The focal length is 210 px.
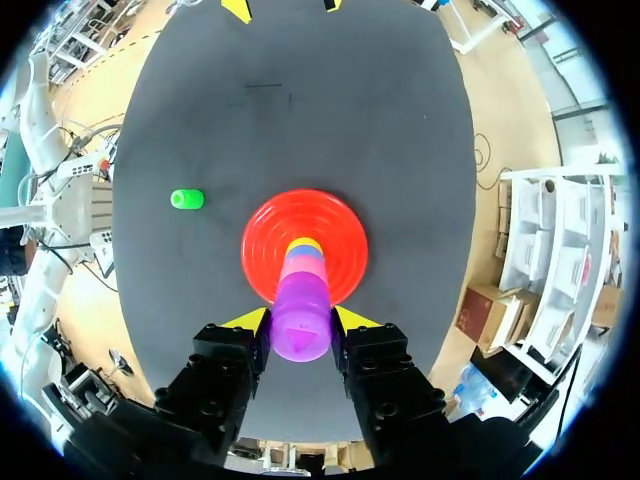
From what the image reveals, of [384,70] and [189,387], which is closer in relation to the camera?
[189,387]

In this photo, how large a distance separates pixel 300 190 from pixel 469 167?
291mm

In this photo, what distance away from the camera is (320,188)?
0.282 metres

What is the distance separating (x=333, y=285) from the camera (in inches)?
10.83

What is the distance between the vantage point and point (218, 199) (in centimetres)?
28.6

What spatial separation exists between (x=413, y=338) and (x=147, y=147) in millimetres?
588

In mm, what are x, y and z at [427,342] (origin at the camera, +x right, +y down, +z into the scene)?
(226, 207, 316)

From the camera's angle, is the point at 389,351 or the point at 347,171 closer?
the point at 389,351

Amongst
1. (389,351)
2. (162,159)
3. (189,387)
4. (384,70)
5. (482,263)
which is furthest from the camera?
(482,263)

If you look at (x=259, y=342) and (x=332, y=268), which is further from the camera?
(x=332, y=268)

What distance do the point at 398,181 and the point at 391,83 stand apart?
0.166 metres

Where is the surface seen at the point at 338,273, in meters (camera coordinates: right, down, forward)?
(0.040, 0.052, 0.273)

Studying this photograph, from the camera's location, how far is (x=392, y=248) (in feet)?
0.959

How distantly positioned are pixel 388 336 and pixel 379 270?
0.231 meters

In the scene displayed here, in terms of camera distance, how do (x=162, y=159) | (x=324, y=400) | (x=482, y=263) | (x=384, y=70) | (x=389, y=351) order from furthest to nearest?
(x=482, y=263)
(x=324, y=400)
(x=162, y=159)
(x=384, y=70)
(x=389, y=351)

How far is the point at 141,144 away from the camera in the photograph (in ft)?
0.889

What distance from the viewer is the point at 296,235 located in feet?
0.879

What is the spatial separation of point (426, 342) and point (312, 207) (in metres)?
0.328

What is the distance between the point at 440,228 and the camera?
0.287 meters

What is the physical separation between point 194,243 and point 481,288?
156.4cm

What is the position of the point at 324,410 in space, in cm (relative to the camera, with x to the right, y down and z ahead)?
(3.6, 39.1, 34.5)

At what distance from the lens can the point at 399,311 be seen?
0.307m

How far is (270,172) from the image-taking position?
28.0 centimetres
